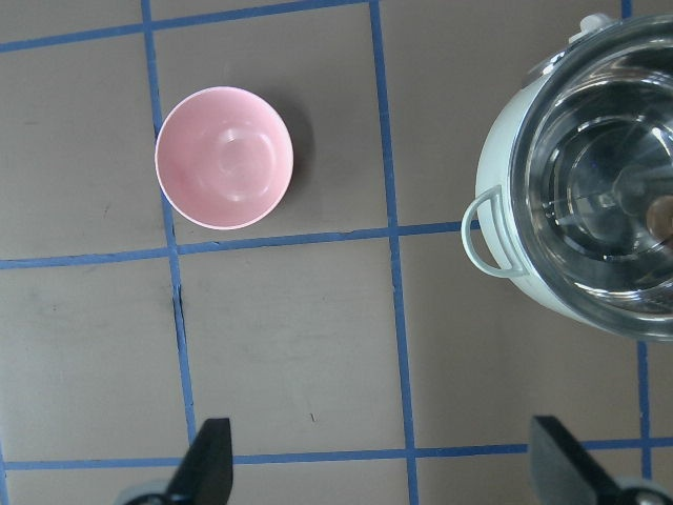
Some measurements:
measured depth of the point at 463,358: 50.9 cm
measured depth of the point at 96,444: 55.7 cm
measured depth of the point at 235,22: 50.7 cm
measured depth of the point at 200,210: 48.6 cm
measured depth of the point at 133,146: 52.8 cm
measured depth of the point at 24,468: 56.9 cm
